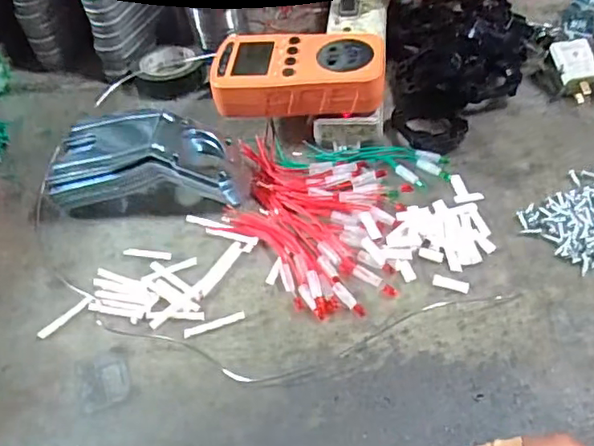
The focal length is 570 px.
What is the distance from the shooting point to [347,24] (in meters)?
0.51

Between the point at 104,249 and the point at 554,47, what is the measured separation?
0.39 metres

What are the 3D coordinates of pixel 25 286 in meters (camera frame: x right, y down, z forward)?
(-0.184, 0.043, 0.389)

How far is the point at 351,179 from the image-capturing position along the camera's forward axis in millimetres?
418

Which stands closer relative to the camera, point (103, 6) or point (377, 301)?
point (377, 301)

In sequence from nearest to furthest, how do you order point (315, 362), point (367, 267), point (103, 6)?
point (315, 362), point (367, 267), point (103, 6)

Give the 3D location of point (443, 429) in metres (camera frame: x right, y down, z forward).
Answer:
(0.079, 0.111, 0.307)

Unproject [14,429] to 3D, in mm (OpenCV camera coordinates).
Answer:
(-160, 118, 326)

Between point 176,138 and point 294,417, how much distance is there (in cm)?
21.1

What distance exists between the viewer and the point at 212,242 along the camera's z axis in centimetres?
40.1

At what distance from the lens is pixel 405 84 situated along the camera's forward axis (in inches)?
19.07

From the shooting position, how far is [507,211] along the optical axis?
0.40 meters

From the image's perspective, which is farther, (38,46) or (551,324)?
(38,46)

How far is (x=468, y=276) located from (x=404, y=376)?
0.271 feet

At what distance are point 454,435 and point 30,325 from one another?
26.8cm

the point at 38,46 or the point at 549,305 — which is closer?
the point at 549,305

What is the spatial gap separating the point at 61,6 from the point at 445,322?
420 mm

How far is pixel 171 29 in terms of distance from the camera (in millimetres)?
559

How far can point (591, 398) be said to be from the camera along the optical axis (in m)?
0.31

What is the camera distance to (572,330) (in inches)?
13.37

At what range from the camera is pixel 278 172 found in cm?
43.2

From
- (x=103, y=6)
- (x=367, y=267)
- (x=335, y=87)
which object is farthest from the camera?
(x=103, y=6)

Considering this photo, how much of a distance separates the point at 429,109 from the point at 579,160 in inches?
4.78
